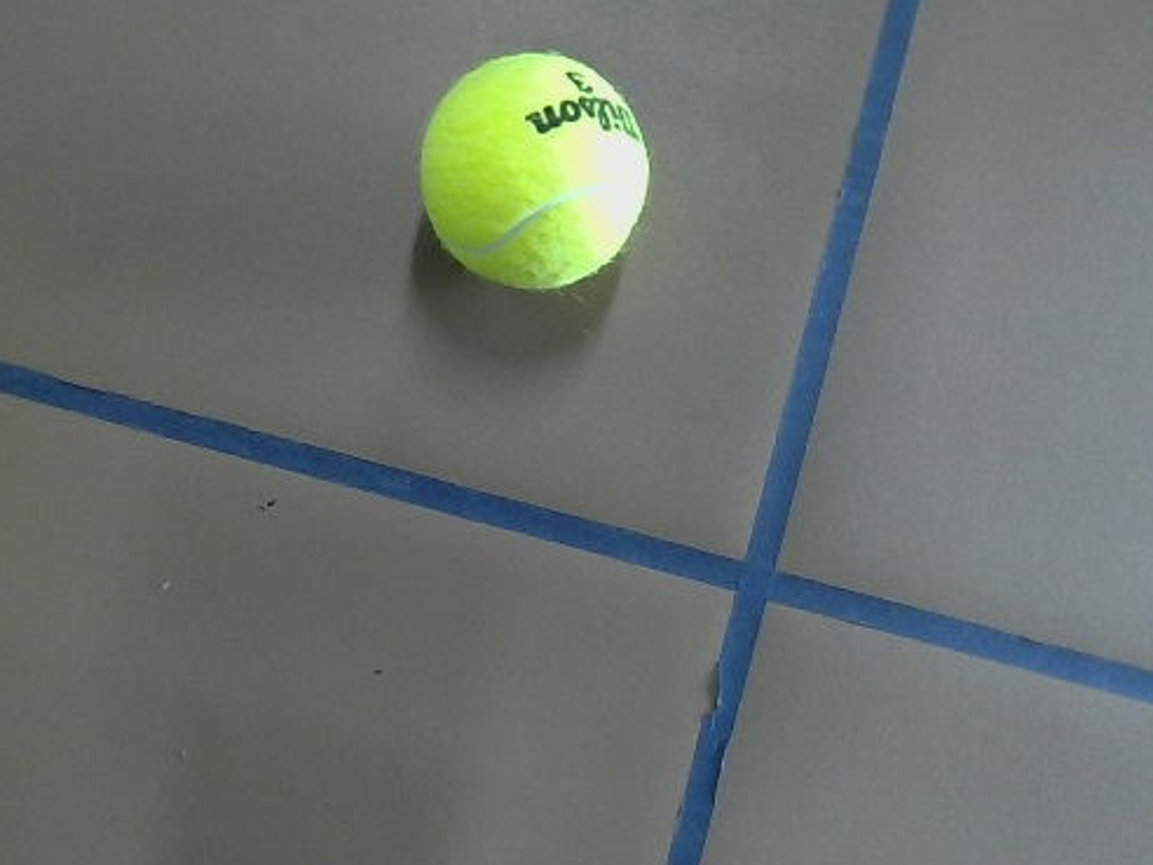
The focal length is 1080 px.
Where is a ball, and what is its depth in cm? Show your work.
Location: (533, 148)
Edge pixels: (534, 52), (534, 289)
Size in the image = 289 - 52 = 237 px
Physical size ≈ 6.6 cm
Depth = focal length · physical size / size in the image = 1080 · 6.6 / 237 = 30.1 cm
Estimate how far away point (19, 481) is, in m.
0.36
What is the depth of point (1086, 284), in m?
0.35
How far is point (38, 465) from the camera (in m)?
0.36
